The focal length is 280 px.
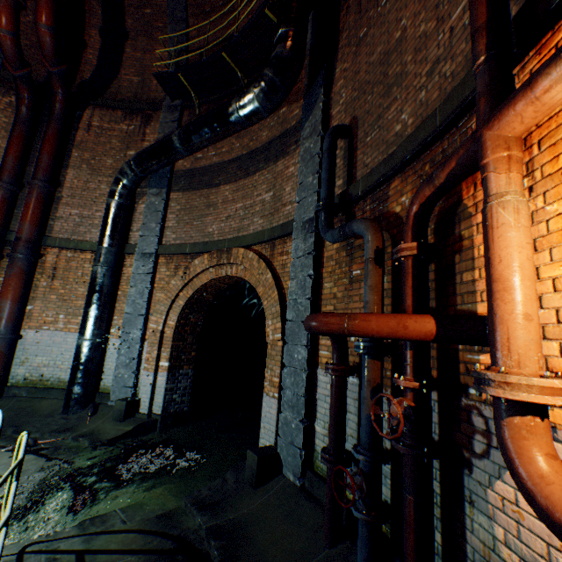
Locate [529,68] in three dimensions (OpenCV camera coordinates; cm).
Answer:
(172, -147, 194)

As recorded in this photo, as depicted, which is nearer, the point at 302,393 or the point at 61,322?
the point at 302,393

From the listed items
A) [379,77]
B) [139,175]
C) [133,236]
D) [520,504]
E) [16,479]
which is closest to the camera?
[520,504]

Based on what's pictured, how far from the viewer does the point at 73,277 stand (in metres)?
8.37

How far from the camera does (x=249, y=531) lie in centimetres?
356

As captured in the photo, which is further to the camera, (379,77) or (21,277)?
(21,277)

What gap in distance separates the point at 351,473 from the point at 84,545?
328 centimetres

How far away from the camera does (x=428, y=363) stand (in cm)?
237

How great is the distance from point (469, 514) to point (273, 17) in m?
9.08

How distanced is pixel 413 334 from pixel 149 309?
24.6ft

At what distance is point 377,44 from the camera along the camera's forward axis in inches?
172

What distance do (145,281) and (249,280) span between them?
11.2 feet

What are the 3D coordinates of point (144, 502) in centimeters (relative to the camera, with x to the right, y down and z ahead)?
(-210, 341, 432)

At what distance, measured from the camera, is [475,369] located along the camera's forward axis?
1552 mm

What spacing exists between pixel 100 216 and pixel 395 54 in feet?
28.8

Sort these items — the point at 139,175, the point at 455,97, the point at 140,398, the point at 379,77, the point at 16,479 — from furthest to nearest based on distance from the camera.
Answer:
the point at 139,175
the point at 140,398
the point at 379,77
the point at 16,479
the point at 455,97

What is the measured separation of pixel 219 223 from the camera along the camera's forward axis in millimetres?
7688

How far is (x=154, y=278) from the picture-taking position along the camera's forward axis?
8102mm

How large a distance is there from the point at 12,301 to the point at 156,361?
409cm

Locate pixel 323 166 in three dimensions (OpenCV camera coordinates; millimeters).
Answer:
(670, -1802, 4418)

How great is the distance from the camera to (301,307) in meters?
4.80

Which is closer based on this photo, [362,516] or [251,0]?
[362,516]

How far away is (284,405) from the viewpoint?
473 centimetres
